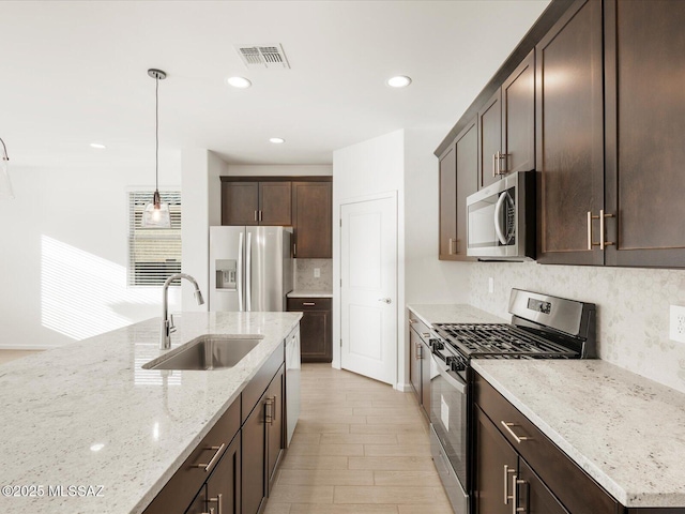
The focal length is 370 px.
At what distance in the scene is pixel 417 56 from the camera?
239cm

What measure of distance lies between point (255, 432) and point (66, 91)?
3.01 metres

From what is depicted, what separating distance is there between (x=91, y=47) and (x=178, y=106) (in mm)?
932

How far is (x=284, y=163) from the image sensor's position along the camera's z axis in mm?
5191

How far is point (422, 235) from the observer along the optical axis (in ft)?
12.2

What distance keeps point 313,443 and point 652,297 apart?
2237mm

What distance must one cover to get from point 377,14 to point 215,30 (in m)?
0.92

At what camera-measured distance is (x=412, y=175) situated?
370cm

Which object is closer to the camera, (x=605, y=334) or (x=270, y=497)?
(x=605, y=334)

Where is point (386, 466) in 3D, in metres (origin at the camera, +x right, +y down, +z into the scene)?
(0.29, 1.36, 2.39)

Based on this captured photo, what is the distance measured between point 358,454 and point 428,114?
288cm

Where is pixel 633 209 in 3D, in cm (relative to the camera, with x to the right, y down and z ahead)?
(86, -14, 109)

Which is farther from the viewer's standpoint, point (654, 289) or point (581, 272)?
point (581, 272)

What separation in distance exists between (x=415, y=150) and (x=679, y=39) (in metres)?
2.83

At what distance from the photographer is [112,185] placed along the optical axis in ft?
17.9

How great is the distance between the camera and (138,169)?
545 cm

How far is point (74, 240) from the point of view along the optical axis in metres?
5.44

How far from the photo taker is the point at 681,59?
3.03 feet

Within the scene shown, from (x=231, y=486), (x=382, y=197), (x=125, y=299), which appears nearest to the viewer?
(x=231, y=486)

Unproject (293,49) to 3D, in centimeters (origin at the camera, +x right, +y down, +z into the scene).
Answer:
(-30, -130, 230)

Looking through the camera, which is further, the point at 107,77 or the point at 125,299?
the point at 125,299

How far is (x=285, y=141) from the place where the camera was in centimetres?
420

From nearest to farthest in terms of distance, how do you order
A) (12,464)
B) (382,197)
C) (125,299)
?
(12,464)
(382,197)
(125,299)
